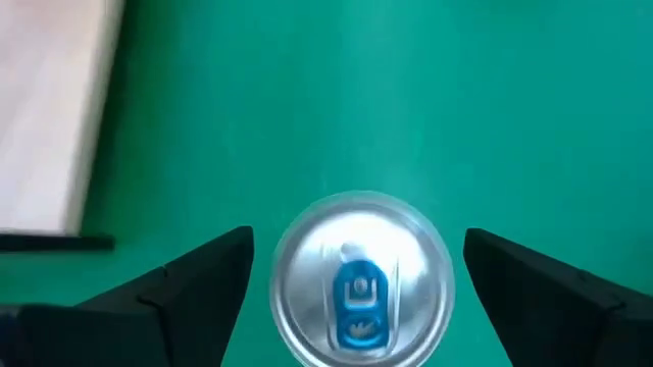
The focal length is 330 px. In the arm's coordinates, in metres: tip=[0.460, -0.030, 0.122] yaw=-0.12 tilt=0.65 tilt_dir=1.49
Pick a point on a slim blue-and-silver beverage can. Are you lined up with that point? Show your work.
Slim blue-and-silver beverage can: pixel (362, 277)
Spot straight below the gripper: (362, 242)
Offset right in the picture ≈ -0.001 m
Offset up in the picture ≈ -0.012 m
Picture right, in the arm's axes = (cos(yaw), sin(yaw)) = (cos(-0.12), sin(-0.12)) = (0.993, -0.120)
Picture up, in the arm's axes = (-sin(yaw), cos(yaw)) = (0.120, 0.993)
Move = offset right · picture right + offset up · picture up = -0.001 · (0.993, -0.120) + (-0.012) · (0.120, 0.993) = (-0.002, -0.012) m
New position = tip + move = (0.460, -0.030) + (-0.002, -0.012) = (0.458, -0.042) m
Distance to move = √((-0.002)² + (-0.012)²) = 0.012 m
Lined up (within 0.02 m)? 0.012 < 0.02, so yes
